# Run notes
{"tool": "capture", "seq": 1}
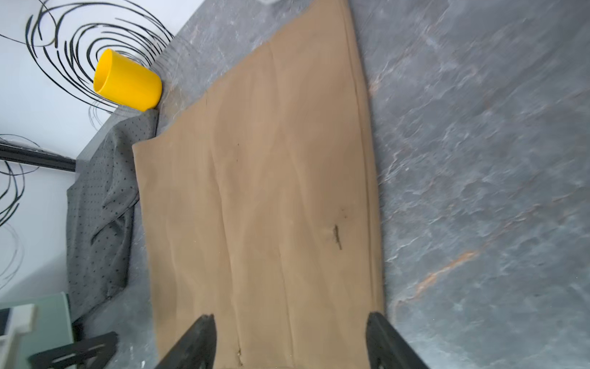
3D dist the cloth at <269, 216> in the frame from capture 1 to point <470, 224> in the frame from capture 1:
202 millimetres
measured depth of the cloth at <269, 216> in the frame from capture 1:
301 millimetres
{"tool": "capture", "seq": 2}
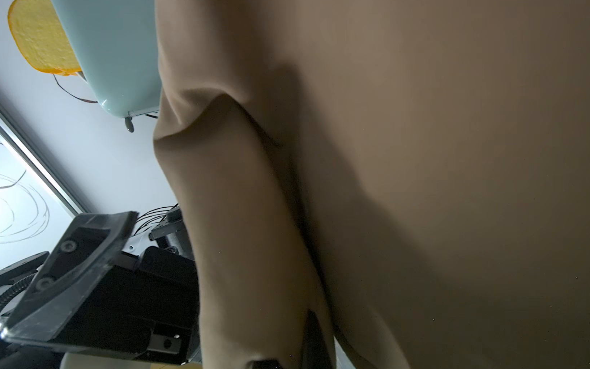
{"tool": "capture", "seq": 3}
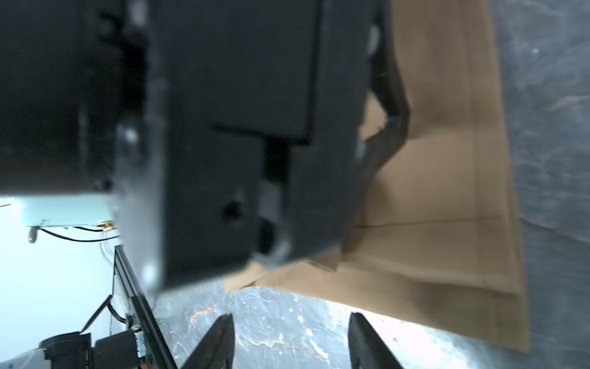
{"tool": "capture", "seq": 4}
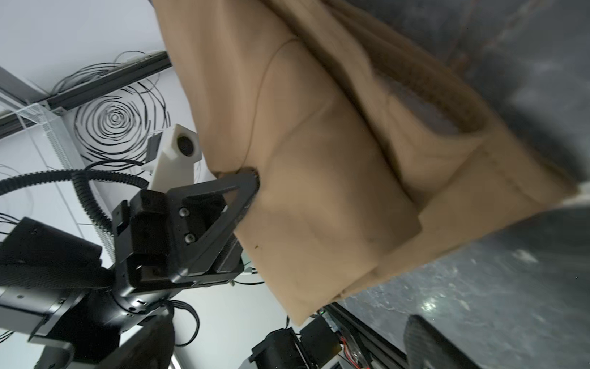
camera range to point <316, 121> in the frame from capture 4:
98 millimetres
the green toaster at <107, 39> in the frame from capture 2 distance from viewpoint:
378 millimetres
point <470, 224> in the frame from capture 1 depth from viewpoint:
192 millimetres
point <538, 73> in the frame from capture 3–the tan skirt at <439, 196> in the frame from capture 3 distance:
51 millimetres
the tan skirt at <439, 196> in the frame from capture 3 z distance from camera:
108 millimetres
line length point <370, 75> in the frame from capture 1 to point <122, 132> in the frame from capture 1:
555 millimetres
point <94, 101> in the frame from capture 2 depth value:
557 millimetres
